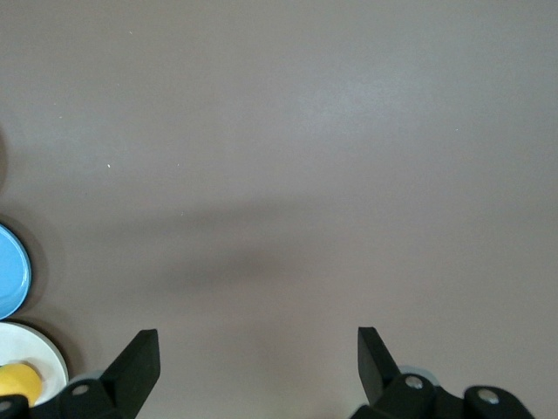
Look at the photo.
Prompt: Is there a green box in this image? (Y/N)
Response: N.

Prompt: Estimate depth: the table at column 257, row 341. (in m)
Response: 0.604

